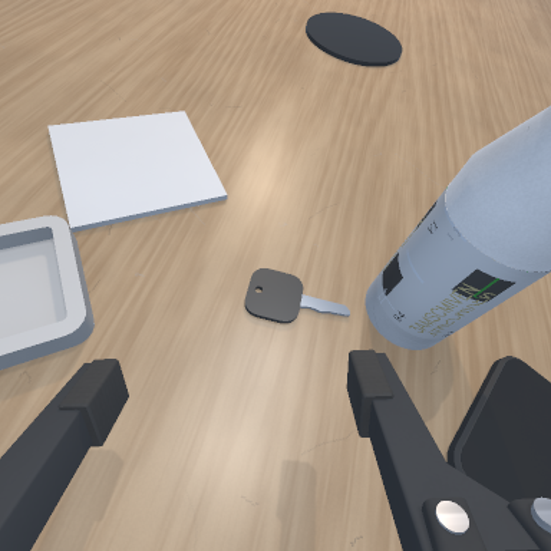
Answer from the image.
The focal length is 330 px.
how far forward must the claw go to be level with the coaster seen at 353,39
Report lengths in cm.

33.3 cm

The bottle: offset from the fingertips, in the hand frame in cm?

Right: 8.0 cm, then up: 4.4 cm, then forward: 1.9 cm

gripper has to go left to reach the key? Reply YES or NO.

NO

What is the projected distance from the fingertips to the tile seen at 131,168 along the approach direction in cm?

13.0 cm

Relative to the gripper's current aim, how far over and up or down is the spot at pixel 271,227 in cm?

Right: 0.9 cm, then up: 0.9 cm

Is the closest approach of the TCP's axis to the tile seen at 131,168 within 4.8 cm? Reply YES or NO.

NO

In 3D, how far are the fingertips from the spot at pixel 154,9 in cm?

36.4 cm

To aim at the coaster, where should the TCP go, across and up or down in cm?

Right: 9.0 cm, then up: 14.0 cm

